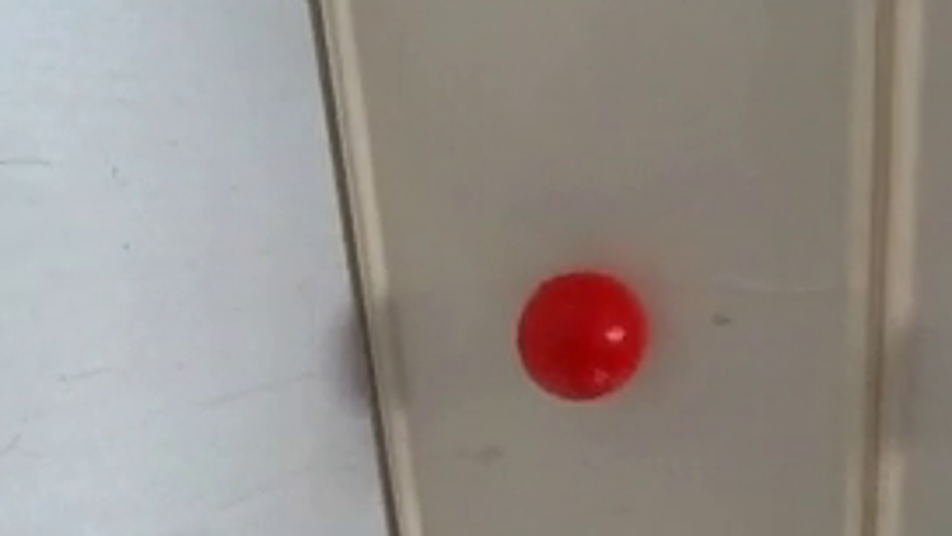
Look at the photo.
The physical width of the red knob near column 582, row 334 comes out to 1.8 centimeters.
